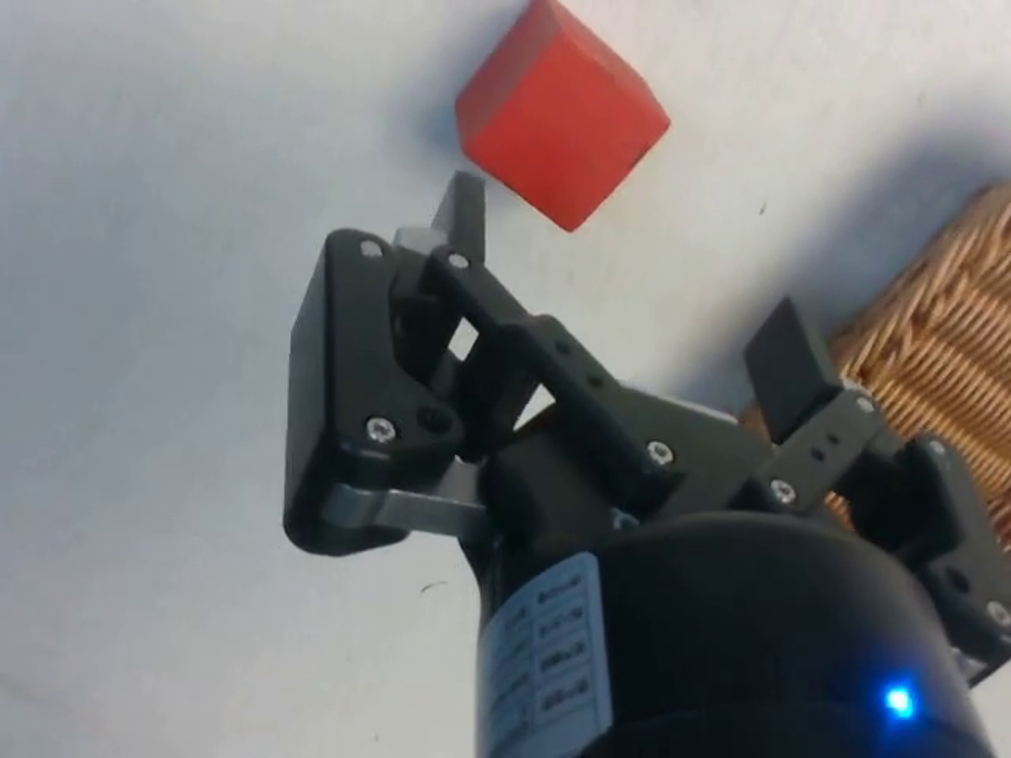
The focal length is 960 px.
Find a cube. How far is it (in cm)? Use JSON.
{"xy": [558, 111], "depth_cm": 30.3}
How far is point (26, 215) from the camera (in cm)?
36.1
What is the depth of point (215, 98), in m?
0.34
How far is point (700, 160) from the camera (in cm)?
37.0
